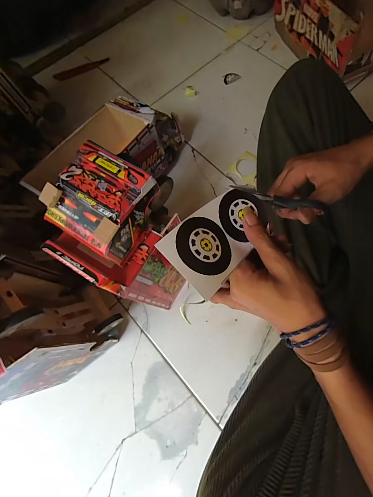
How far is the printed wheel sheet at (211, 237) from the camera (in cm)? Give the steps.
Edge pixels: (182, 276), (261, 202)
True span: about 11.0 cm
Apparent span = sqrt((261 - 182)^2 + (276 - 202)^2) = 108 px
Focal length: about 250 px
Distance from the camera = focal length * true span / apparent span = 250 * 11.0 / 108 = 25.5 cm
